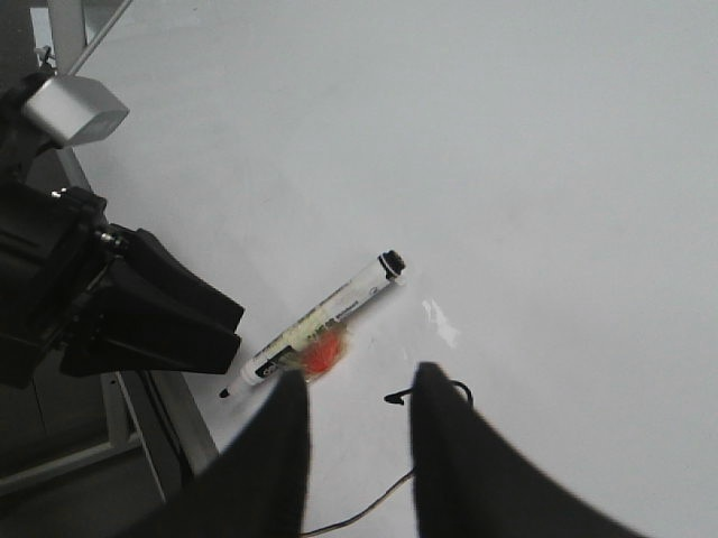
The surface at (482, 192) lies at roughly 31.1 centimetres from the camera.
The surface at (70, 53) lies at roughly 69.7 centimetres from the camera.
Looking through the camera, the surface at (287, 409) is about 9.2 centimetres away.
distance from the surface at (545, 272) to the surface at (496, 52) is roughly 15.4 centimetres
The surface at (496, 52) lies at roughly 34.5 centimetres from the camera.
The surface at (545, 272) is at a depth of 27.3 centimetres.
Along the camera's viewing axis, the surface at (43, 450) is 126.2 centimetres out.
